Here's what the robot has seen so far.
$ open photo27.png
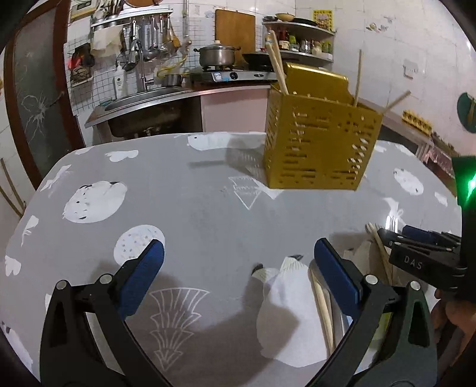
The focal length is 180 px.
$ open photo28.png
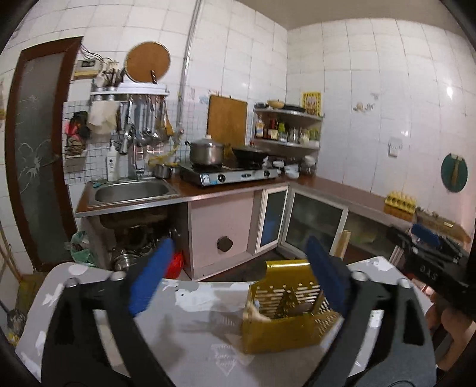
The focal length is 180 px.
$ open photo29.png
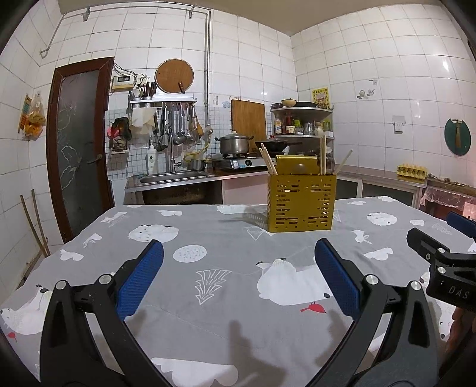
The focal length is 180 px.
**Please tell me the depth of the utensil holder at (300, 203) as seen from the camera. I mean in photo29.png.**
380 millimetres or so.

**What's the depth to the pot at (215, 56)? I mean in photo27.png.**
The camera is 948 millimetres from the pot at (215, 56).

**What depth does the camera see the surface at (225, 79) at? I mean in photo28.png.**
The depth is 1492 millimetres.

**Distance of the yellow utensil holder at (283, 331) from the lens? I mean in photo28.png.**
Roughly 201 millimetres from the viewpoint.

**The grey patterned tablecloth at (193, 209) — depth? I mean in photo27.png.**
Maybe 214 millimetres.

